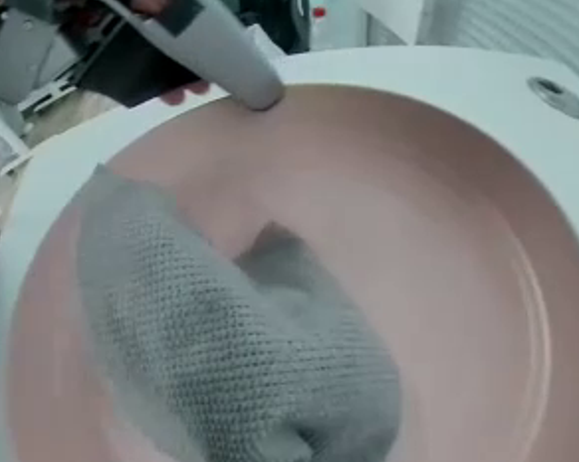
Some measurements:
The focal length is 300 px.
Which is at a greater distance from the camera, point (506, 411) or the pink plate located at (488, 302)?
the pink plate located at (488, 302)
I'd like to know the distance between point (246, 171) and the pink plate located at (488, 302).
140 mm
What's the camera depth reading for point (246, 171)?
176 mm
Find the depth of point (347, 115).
172 mm
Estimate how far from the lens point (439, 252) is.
141 mm
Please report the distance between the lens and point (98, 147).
247 mm
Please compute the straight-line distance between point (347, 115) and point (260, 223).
76 mm
